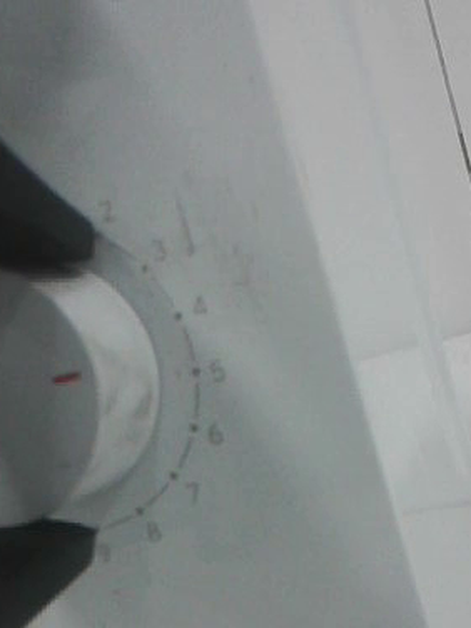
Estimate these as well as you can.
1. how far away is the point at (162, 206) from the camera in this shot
Along the camera's viewing axis, the point at (162, 206) is 5 inches out.
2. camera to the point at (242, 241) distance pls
The distance between the lens and the point at (242, 241) is 5 inches.
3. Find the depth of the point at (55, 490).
The point at (55, 490) sits 4 inches from the camera.
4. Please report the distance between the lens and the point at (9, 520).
From where the picture was taken, the point at (9, 520) is about 4 inches away.
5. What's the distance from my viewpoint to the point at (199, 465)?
Relative to the camera, the point at (199, 465) sits at a depth of 5 inches.
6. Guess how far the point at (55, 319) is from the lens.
The distance from the camera to the point at (55, 319) is 4 inches.
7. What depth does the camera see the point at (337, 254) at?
The depth of the point at (337, 254) is 5 inches.
